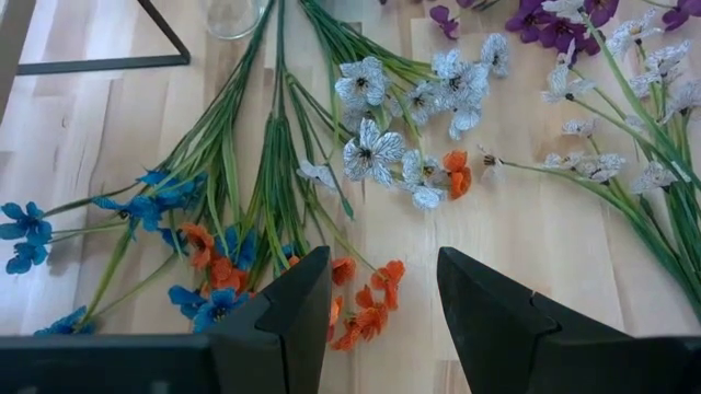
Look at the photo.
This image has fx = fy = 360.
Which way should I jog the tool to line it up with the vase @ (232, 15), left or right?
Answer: I'd say left.
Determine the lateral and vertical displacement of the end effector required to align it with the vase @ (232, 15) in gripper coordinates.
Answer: It's 0.126 m left and 0.106 m up in the gripper's frame.
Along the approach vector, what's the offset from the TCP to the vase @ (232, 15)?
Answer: It's 0.276 m.
